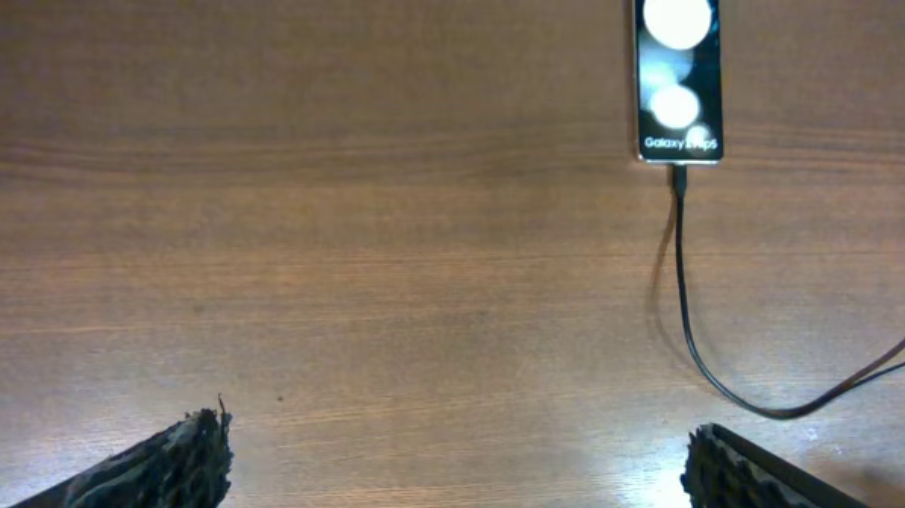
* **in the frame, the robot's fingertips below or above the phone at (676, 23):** below
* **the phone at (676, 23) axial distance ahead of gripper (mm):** 363
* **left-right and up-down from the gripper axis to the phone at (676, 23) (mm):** 164 right / 80 up
